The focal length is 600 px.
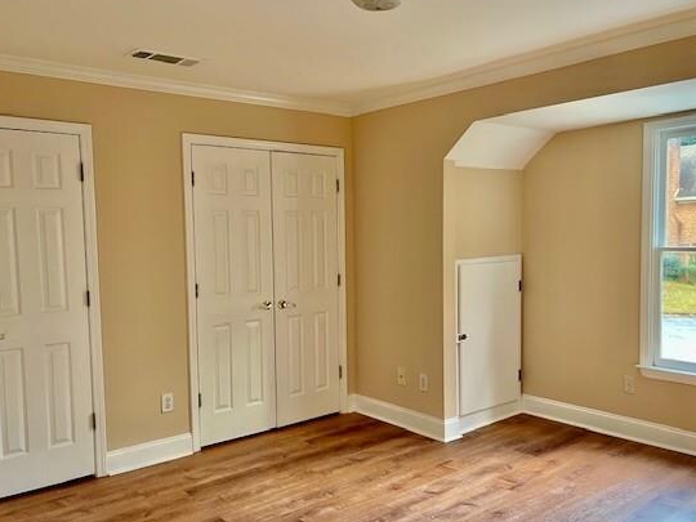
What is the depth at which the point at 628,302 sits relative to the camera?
4.04m

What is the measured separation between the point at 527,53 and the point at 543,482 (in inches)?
95.4

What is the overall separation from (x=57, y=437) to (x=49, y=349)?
52 centimetres

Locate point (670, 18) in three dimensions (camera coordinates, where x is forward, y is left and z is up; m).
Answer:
(2.79, -1.49, 1.12)

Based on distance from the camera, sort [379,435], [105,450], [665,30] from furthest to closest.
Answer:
[379,435]
[105,450]
[665,30]

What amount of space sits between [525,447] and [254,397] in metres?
1.89

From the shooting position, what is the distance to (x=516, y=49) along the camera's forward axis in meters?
3.26

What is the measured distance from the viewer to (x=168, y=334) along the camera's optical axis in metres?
3.83

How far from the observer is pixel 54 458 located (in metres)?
3.42

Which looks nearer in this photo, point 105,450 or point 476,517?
point 476,517

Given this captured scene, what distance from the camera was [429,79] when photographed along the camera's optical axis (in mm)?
3871

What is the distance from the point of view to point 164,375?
382 cm

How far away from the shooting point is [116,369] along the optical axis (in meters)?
3.63

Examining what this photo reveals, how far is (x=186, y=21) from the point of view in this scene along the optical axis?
2.71m

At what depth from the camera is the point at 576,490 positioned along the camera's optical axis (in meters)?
3.30

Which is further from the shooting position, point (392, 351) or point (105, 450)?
point (392, 351)

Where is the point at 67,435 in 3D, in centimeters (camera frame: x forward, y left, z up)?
(346, 165, -102)

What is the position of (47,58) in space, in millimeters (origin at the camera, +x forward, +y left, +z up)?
(3235, 1635, 1099)

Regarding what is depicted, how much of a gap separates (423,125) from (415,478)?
91.3 inches

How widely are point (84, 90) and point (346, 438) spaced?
9.23ft

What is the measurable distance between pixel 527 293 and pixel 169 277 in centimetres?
267

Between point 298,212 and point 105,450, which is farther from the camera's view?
point 298,212

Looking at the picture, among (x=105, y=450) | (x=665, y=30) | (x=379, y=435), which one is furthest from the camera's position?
(x=379, y=435)
